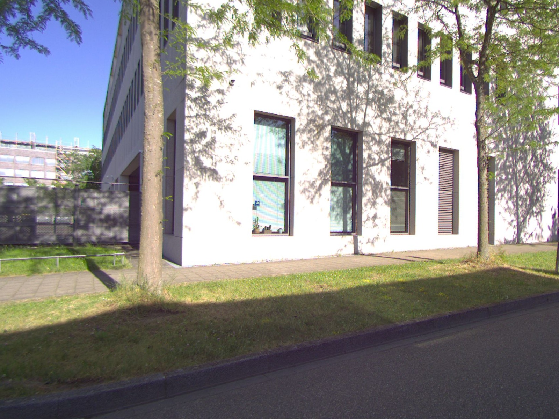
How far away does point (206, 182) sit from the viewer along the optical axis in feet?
32.8

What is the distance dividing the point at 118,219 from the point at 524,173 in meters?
21.1

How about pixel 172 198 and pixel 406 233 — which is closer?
pixel 172 198

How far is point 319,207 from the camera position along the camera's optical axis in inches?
470

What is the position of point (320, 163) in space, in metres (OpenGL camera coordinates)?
(1.43, 1.52, -11.97)

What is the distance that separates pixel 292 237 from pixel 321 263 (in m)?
2.37

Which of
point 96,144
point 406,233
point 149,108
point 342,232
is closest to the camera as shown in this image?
point 149,108

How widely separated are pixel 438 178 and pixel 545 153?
32.2 feet

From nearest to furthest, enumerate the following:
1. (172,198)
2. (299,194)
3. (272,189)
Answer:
1. (172,198)
2. (299,194)
3. (272,189)

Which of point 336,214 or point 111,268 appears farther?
point 336,214

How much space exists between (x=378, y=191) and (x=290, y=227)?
4115 mm

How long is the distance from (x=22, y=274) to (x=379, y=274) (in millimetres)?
7723

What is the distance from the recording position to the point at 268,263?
9129 millimetres

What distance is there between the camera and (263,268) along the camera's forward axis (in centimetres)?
837

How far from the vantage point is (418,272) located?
7856mm

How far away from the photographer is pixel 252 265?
28.8 feet

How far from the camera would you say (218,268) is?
825 centimetres

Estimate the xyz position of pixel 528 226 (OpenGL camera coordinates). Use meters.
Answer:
(14.19, -0.92, -19.10)

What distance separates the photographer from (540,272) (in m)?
7.98

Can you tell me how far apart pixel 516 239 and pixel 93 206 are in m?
20.4

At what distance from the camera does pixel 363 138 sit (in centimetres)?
1298

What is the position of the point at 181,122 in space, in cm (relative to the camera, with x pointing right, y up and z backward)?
(-278, 240, -994)
